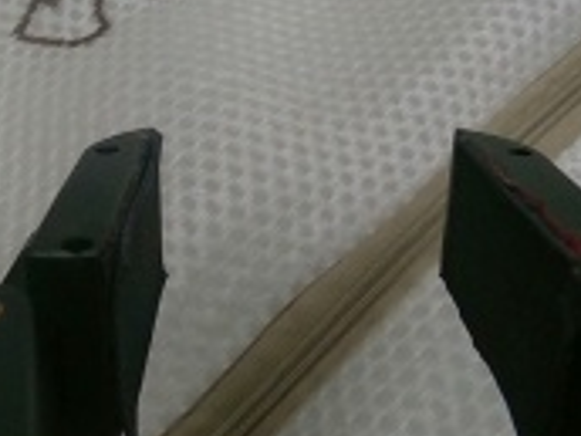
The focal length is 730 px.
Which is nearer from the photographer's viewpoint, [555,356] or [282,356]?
[555,356]

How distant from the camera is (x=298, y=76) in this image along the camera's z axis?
0.561ft

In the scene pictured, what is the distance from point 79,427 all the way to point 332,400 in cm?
7.6

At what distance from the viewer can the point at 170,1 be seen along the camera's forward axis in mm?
177

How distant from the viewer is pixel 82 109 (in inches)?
6.46

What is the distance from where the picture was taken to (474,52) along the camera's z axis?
174mm

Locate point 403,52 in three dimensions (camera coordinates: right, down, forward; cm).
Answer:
(2.7, -4.0, 17.3)

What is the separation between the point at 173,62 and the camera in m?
0.170

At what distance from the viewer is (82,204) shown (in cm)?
8.2

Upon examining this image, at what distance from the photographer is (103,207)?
0.081 metres

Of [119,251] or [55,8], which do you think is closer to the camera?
[119,251]

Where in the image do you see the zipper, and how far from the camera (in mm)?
(423, 224), 155 mm

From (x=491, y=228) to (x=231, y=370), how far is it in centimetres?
6.4

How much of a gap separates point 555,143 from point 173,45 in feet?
0.300

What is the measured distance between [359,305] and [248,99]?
2.08 inches

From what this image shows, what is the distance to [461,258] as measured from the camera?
0.098 meters

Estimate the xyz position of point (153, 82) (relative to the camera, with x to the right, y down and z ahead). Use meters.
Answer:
(-0.032, -0.032, 0.167)
